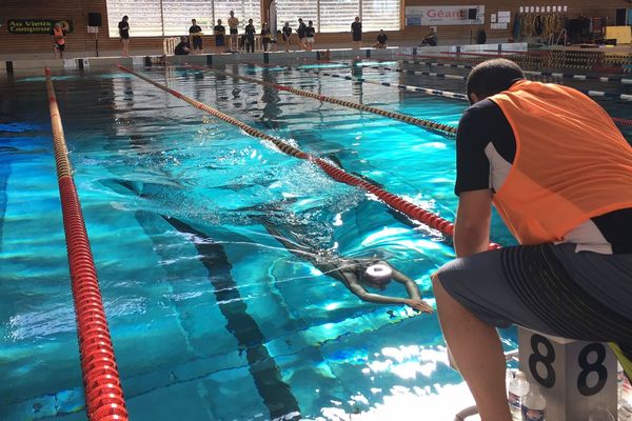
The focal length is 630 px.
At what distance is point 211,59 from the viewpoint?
2236 centimetres

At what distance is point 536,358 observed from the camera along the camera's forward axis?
5.76ft

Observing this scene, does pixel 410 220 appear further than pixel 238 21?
No

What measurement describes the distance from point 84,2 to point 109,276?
23.6 m

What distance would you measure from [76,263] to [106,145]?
14.3 ft

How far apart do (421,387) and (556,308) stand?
91 cm

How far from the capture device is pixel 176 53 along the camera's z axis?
77.1ft

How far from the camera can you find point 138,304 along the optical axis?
10.4ft

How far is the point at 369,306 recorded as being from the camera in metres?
3.03

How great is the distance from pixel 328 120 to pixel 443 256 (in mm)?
5269

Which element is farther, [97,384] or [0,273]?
[0,273]

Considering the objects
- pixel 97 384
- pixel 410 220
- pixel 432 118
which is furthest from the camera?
pixel 432 118

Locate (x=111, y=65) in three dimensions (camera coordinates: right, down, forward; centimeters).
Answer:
(-715, -505, 2200)

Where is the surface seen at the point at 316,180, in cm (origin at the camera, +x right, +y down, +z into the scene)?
(0, -26, 539)

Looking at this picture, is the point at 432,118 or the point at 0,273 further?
the point at 432,118

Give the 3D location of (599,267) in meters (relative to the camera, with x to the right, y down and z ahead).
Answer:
(0.67, 0.14, 1.48)

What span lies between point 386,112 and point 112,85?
862 centimetres

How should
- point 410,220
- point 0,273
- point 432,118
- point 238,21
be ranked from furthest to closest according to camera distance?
point 238,21, point 432,118, point 410,220, point 0,273

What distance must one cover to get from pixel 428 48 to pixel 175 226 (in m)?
22.6

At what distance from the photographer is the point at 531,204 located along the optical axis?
162 centimetres

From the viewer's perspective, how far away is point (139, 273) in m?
3.58

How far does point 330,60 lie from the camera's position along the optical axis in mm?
23031

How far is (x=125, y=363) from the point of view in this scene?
2.61 metres
